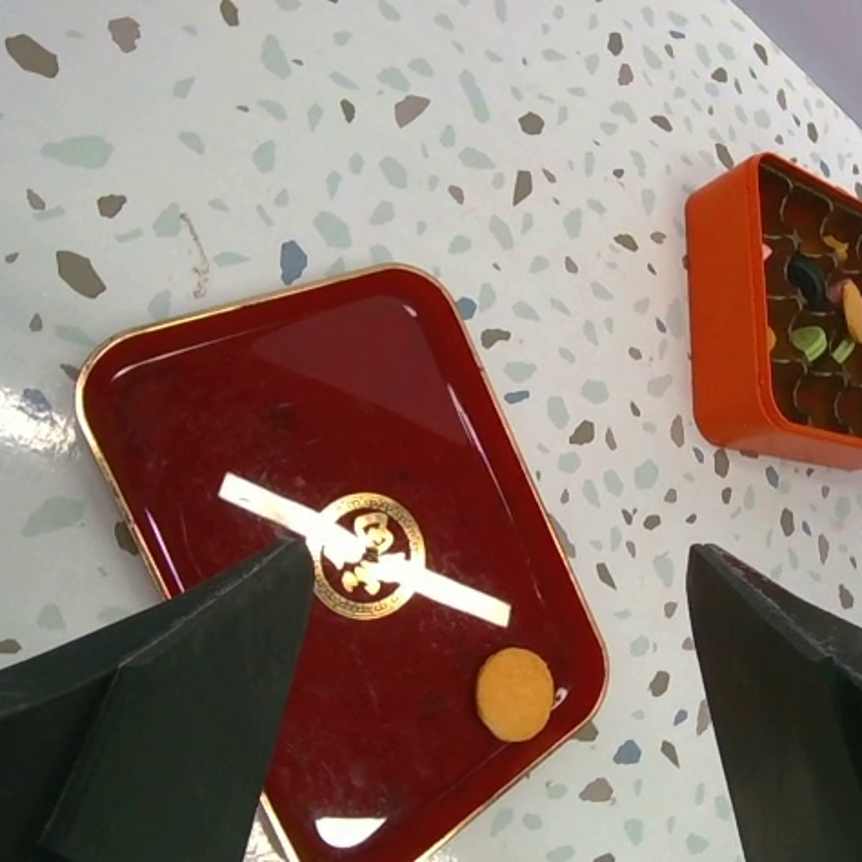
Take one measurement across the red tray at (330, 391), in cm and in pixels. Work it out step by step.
Real size ≈ 24.0 cm
Opposite edges: (237, 305), (481, 807)
Size in the image = sqrt((481 - 237)^2 + (807 - 305)^2) = 558 px
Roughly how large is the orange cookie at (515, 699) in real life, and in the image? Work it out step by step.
Real size ≈ 4.2 cm
Opposite edges: (515, 648), (515, 741)
Size in the image = 741 - 648 = 93 px
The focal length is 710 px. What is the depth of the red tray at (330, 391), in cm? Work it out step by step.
Distance from the camera = focal length * real size / size in the image = 710 * 24.0 / 558 = 30.5 cm
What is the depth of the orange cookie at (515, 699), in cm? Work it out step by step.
Distance from the camera = focal length * real size / size in the image = 710 * 4.2 / 93 = 32.1 cm
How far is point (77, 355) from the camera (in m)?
0.271
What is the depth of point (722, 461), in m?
0.459
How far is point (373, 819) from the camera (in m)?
0.297
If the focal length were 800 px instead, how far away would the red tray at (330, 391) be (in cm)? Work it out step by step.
Distance from the camera = focal length * real size / size in the image = 800 * 24.0 / 558 = 34.4 cm
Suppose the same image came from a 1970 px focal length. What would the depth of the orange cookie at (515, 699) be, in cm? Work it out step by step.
Distance from the camera = focal length * real size / size in the image = 1970 * 4.2 / 93 = 89.0 cm
